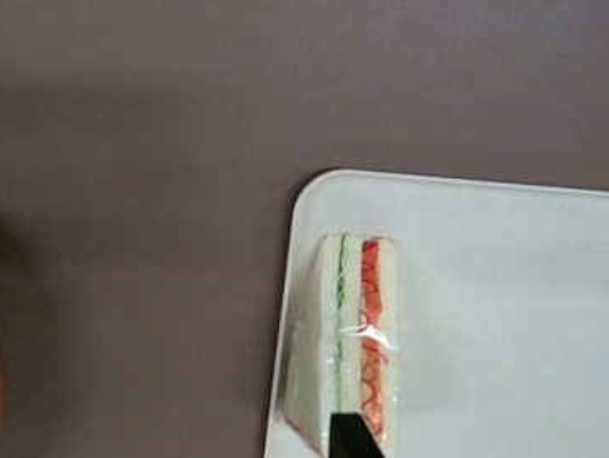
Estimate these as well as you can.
- is there a sandwich here
Return a boolean.
= true
- Determine whether the tray at (x=556, y=352) is positioned at a distance of less than 40 in from the camera. Return a boolean. Not visible? Then just say "null".
= true
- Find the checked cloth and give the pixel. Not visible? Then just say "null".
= null
